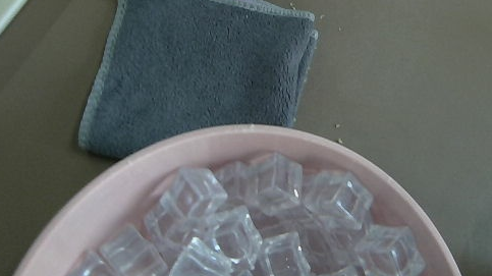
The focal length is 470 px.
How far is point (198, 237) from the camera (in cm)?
23.5
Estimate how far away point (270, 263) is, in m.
0.233
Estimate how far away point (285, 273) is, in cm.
23.3
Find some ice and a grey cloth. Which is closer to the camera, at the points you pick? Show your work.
Ice: at (201, 270), depth ≈ 23.1 cm
Grey cloth: at (196, 58), depth ≈ 30.1 cm
Comparison: 23.1 < 30.1
Closer to the camera: ice
